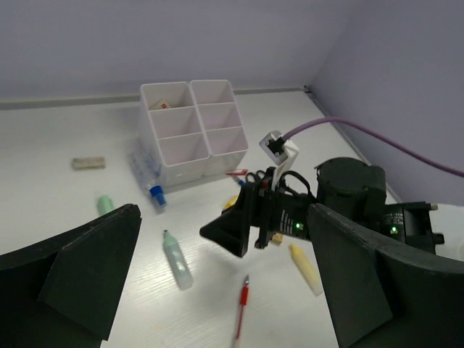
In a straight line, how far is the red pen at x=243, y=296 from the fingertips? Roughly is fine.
About 14 inches
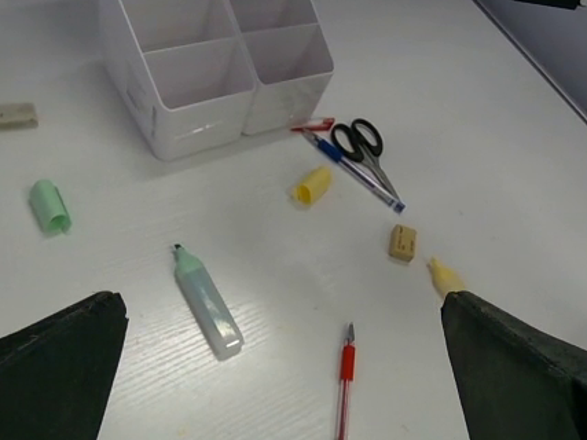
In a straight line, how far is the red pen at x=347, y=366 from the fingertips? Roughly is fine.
About 12 inches
